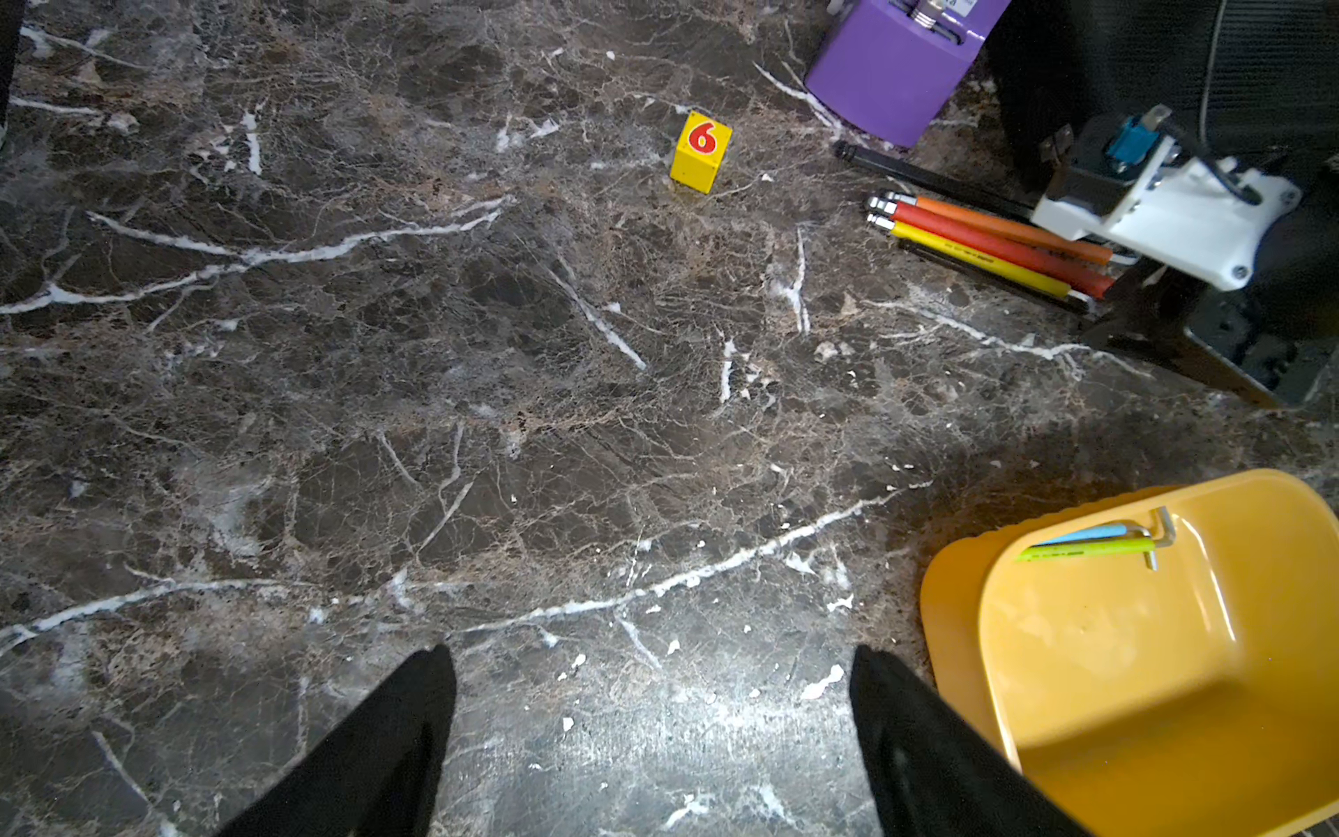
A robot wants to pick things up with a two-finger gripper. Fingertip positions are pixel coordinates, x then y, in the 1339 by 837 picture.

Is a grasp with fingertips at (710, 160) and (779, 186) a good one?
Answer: No

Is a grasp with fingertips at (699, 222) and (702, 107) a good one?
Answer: Yes

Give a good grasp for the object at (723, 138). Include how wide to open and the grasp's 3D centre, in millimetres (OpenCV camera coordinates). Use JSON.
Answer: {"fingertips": [[663, 146], [732, 179]], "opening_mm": 51, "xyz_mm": [25, -155, 318]}

